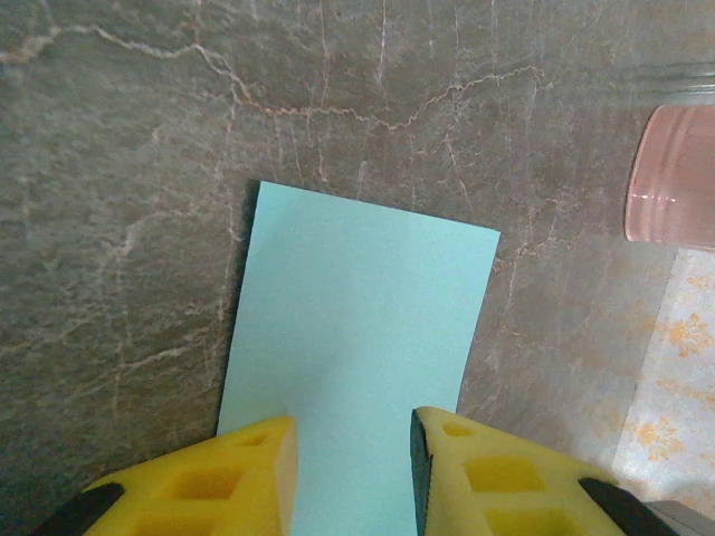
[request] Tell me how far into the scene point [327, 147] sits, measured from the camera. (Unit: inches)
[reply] The camera is 3.4 in from point [327, 147].
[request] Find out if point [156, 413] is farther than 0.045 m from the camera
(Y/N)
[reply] Y
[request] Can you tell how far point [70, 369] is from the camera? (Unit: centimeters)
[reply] Approximately 6.0 cm.
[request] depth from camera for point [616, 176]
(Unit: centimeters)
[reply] The depth is 24.6 cm.
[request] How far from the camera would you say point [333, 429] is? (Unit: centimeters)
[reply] Depth: 10.2 cm.
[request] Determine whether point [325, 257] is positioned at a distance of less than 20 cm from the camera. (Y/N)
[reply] Y
